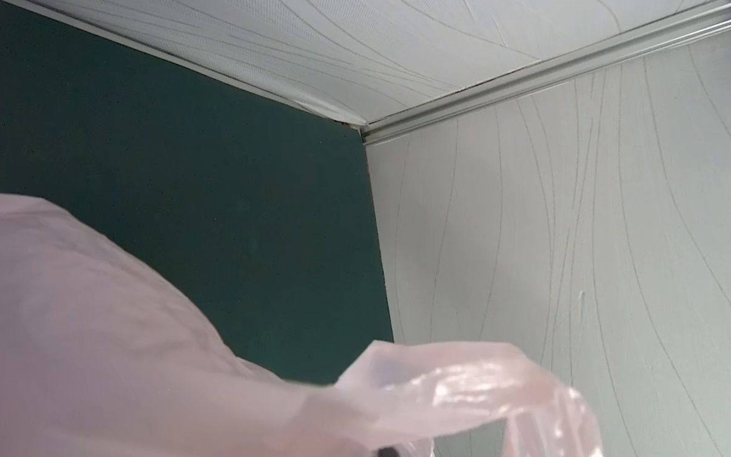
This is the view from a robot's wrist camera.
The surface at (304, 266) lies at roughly 53.9 cm from the camera.
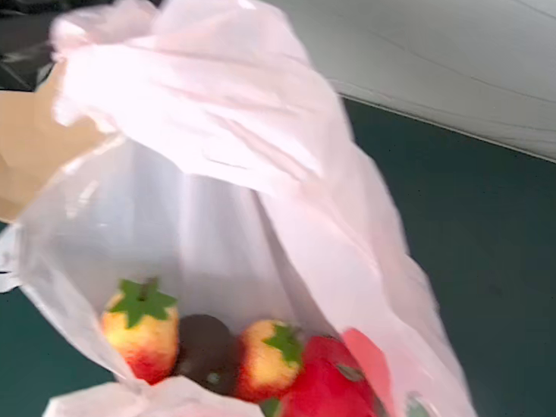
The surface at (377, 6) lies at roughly 57.6 cm from the camera.
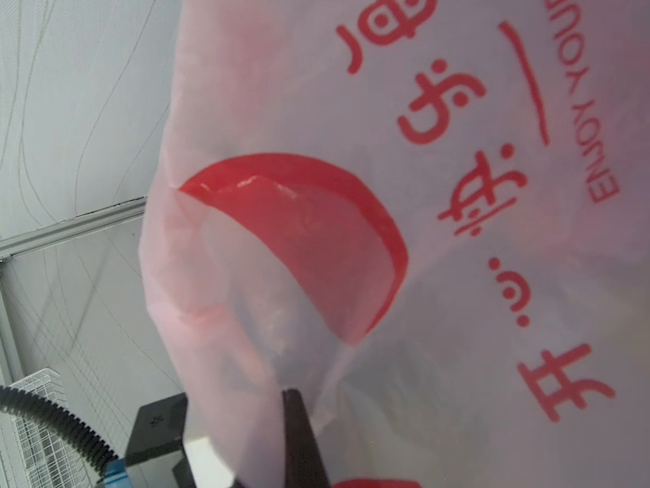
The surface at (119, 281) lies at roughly 80.2 cm from the camera.
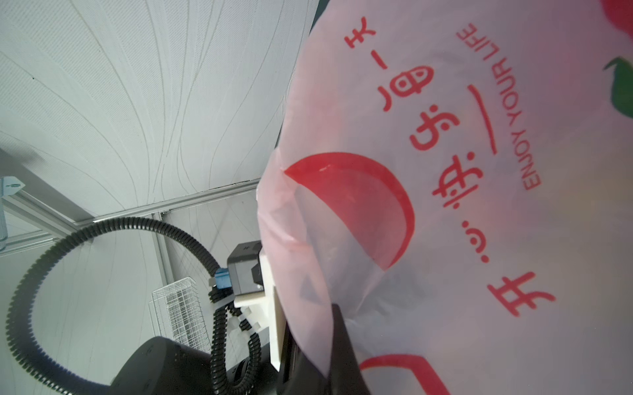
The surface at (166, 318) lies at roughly 61.2 cm from the camera.
